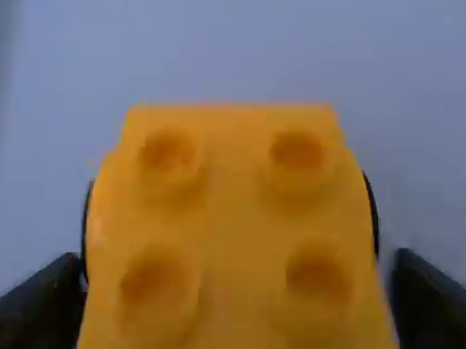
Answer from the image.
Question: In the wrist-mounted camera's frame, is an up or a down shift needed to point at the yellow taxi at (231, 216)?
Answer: Up.

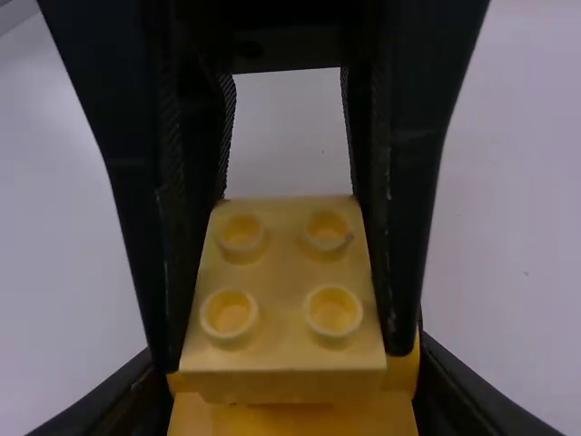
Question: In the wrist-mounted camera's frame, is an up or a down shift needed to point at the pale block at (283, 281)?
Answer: Up.

